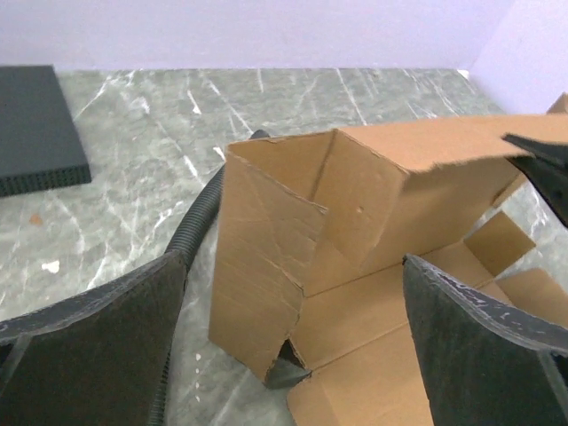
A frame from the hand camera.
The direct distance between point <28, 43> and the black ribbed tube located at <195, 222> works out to 292 millimetres.
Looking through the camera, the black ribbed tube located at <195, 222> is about 347 millimetres away.
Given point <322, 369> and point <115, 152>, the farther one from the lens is point <115, 152>.
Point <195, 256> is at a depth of 338 millimetres.
